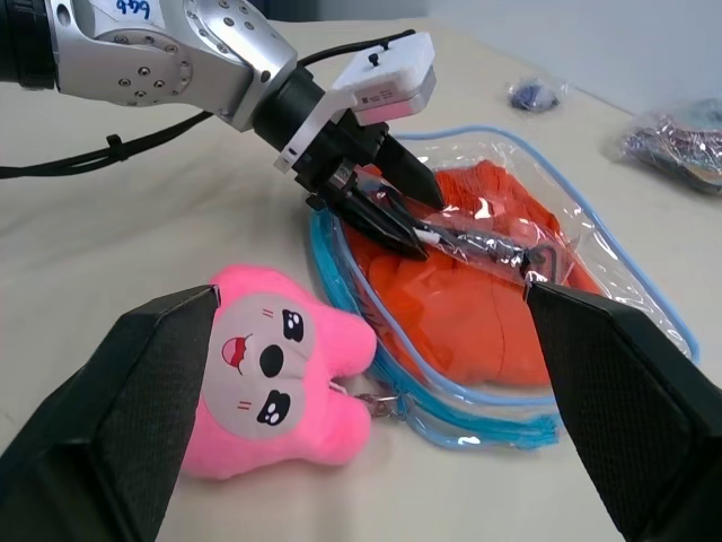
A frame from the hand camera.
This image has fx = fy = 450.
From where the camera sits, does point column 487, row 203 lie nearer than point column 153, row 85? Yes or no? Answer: no
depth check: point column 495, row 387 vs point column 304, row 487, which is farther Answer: point column 495, row 387
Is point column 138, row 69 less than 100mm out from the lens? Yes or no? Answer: no
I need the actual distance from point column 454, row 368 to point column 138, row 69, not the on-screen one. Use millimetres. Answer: 222mm
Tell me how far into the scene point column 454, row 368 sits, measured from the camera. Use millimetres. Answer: 236mm
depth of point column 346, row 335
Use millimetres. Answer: 214mm
